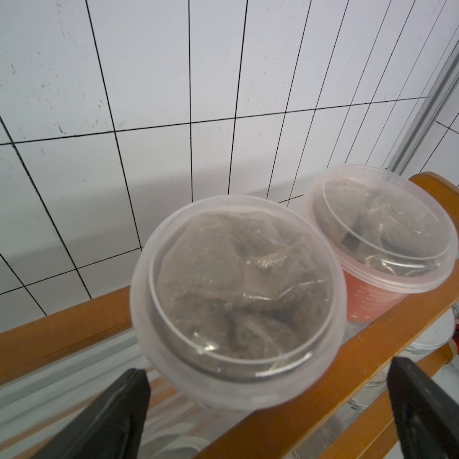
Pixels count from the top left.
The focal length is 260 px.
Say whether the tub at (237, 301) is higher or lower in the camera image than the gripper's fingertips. In the camera image, the tub at (237, 301) appears higher than the gripper's fingertips.
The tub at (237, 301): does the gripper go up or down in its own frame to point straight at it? Go up.
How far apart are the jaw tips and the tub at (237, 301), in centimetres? Estimated at 2.9 cm.
